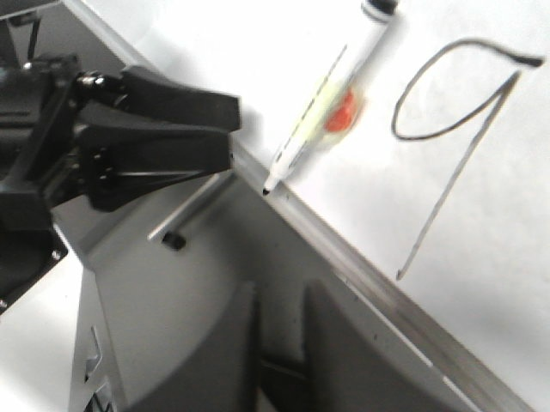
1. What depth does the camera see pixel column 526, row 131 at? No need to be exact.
I'd estimate 18 cm.
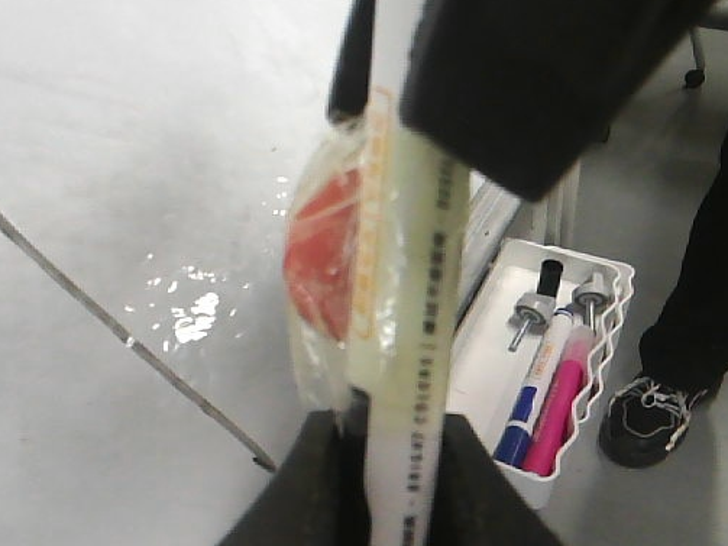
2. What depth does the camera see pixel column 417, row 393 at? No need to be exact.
I'd estimate 10 cm.
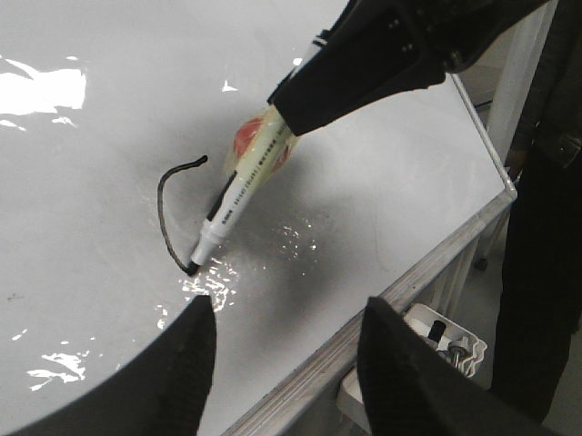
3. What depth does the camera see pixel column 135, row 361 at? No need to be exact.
I'd estimate 8 cm.
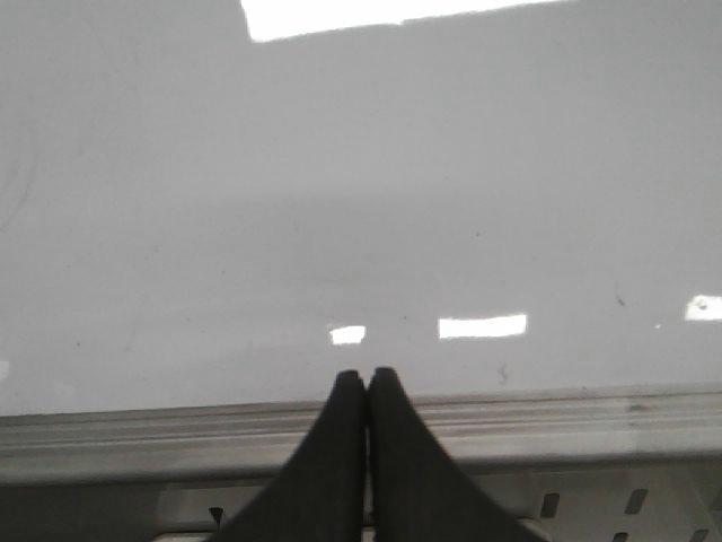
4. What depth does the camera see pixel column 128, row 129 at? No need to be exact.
I'd estimate 17 cm.
